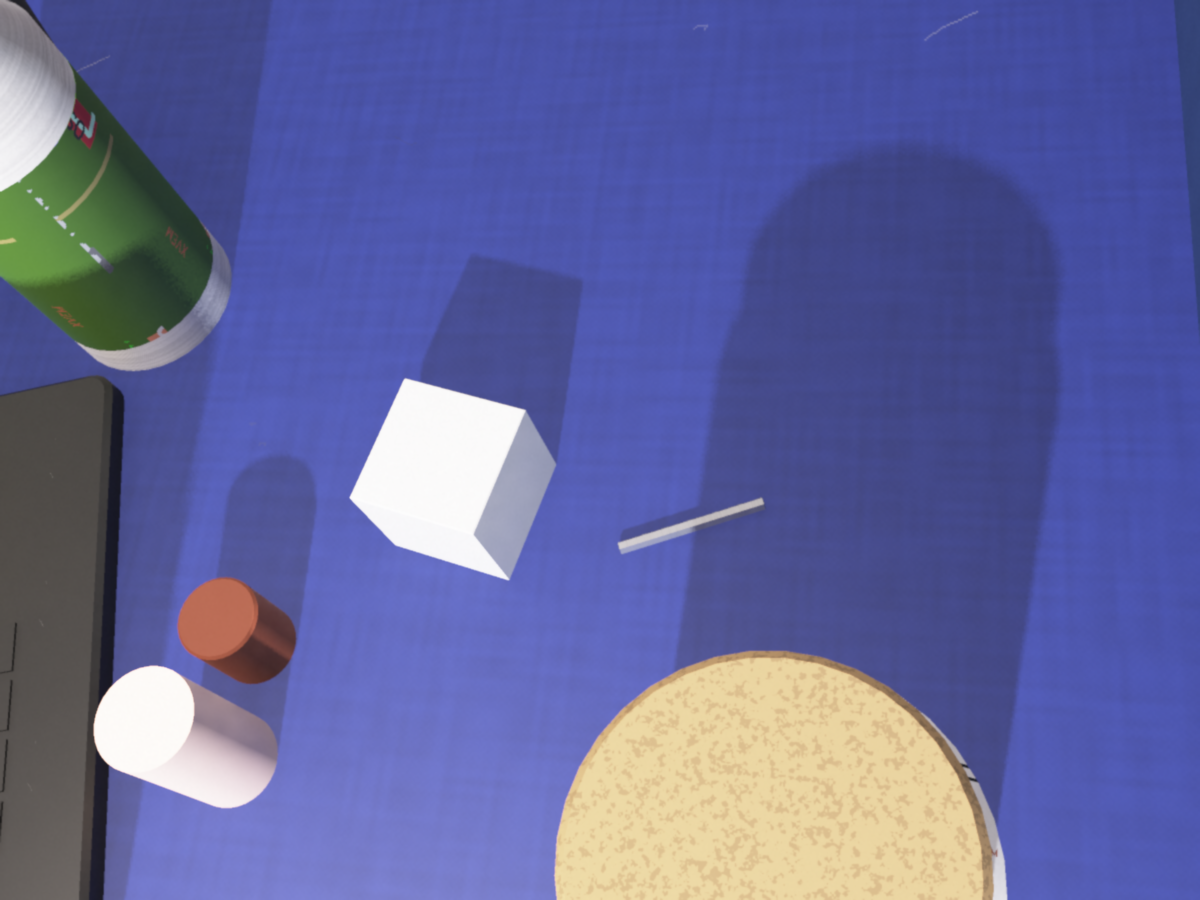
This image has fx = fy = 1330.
the cylinder at (236, 631) how wide

2.5 centimetres

Give me the width of the block at (455, 477), please.

5.5 centimetres

What's the end-to-end length of the cylinder at (236, 631)?

3.7 centimetres

